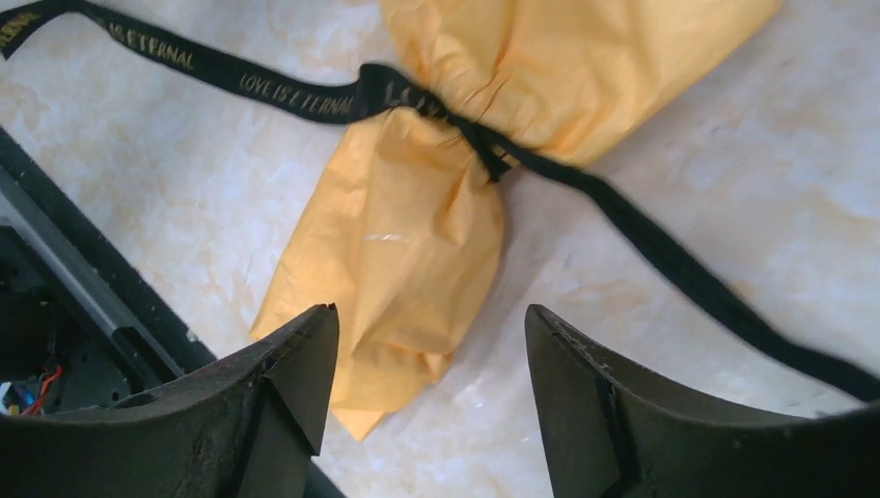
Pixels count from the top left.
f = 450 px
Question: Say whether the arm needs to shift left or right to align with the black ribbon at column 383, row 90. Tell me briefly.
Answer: Left, no doubt.

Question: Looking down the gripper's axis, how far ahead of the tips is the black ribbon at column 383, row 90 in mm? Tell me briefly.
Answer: Close to 94 mm.

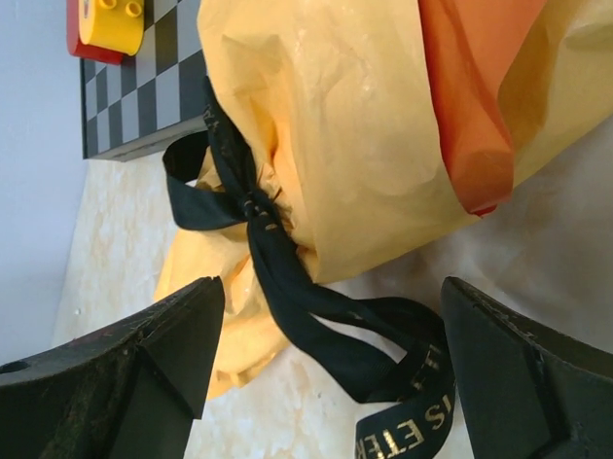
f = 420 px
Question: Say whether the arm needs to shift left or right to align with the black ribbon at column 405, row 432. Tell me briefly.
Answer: Right, no doubt.

